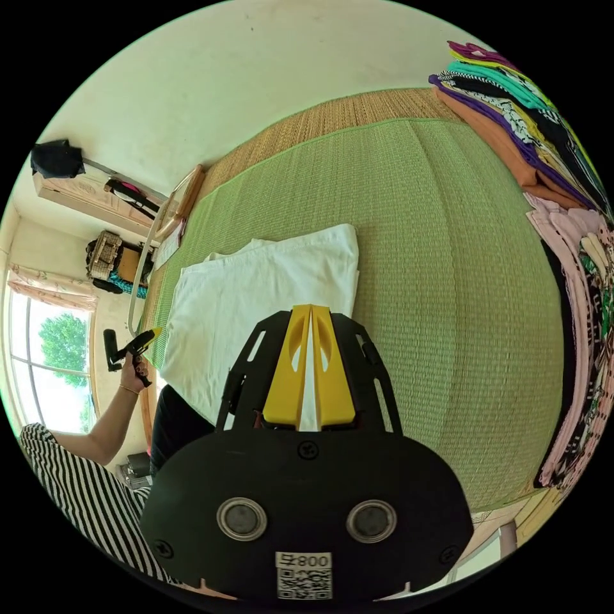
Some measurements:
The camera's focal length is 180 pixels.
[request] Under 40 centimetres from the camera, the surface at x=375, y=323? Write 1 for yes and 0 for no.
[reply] 1
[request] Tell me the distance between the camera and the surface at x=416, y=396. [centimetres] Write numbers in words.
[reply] twenty centimetres
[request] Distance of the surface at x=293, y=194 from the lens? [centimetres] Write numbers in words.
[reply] thirty-seven centimetres
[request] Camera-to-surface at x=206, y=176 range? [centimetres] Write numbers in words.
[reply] seventy centimetres
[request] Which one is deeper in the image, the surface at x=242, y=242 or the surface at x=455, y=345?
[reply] the surface at x=242, y=242
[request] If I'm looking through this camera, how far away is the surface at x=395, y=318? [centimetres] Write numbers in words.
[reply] twenty-three centimetres
